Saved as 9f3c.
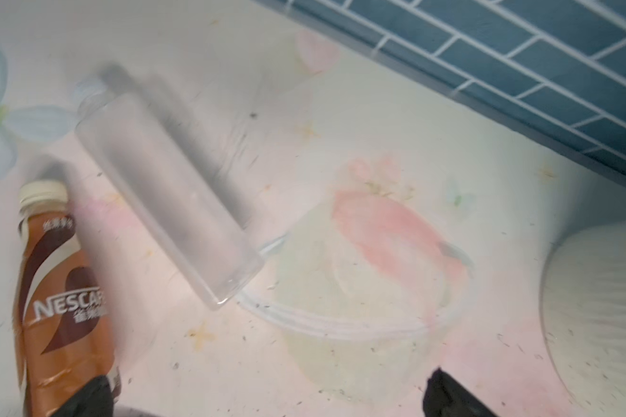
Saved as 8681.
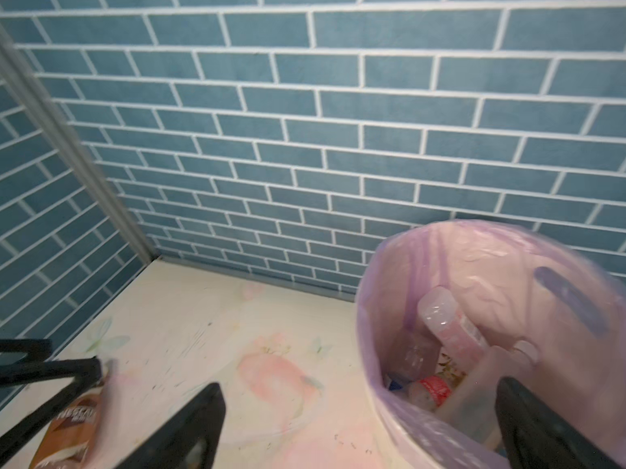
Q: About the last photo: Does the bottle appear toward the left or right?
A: Right
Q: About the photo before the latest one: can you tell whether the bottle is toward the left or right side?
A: Left
